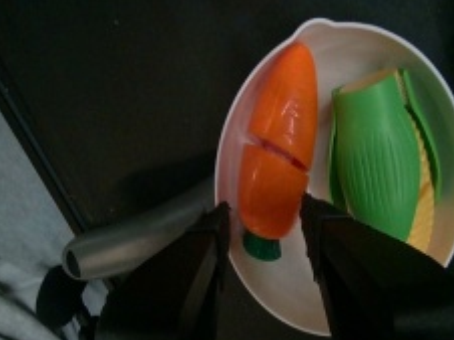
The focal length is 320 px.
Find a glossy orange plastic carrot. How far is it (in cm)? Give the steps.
Position in the image: (278, 137)
Edge pixels: (248, 144), (311, 157)
Size in the image = sqrt((311 - 248)^2 + (157 - 144)^2) = 64 px
Actual size: about 3.2 cm
Depth = focal length * actual size / size in the image = 320 * 3.2 / 64 = 16.0 cm
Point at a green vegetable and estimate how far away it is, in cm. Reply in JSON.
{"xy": [378, 159], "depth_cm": 13.5}
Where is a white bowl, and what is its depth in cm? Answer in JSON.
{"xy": [452, 131], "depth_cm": 13.6}
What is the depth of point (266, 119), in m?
0.153
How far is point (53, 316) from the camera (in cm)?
20.0
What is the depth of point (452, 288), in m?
0.074
